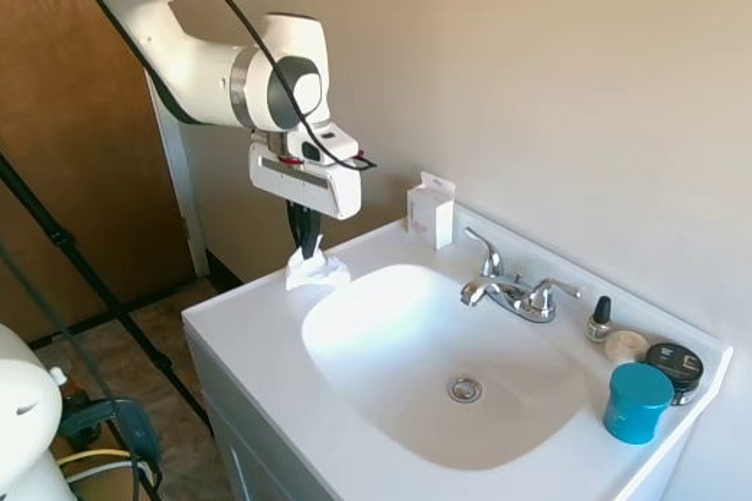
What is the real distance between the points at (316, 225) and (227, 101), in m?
0.250
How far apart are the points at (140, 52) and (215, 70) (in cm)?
7.5
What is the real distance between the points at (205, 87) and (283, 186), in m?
0.207
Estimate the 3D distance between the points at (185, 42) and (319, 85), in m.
0.155
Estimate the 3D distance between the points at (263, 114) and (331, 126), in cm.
15.0
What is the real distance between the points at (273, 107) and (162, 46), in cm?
12.5
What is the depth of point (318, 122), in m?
0.754
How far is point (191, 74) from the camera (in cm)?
64.1
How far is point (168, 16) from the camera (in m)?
0.598
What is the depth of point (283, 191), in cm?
82.9
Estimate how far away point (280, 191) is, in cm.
83.3
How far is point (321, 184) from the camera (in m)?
0.779
